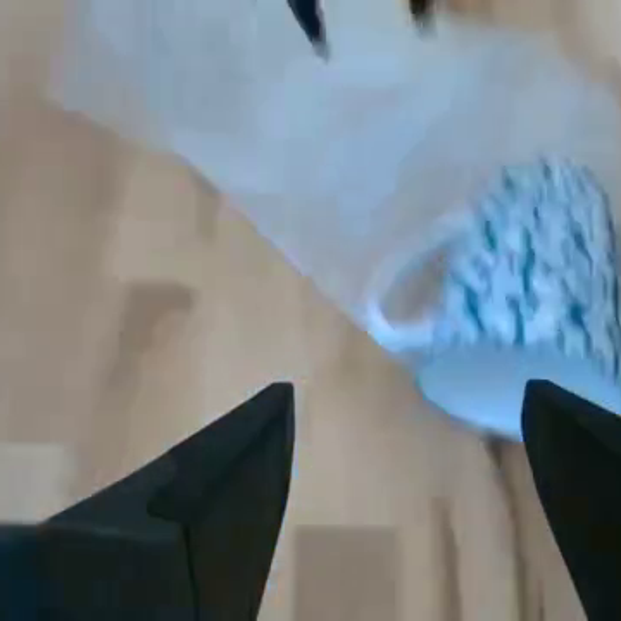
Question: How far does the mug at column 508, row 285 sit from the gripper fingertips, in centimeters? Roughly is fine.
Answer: 12

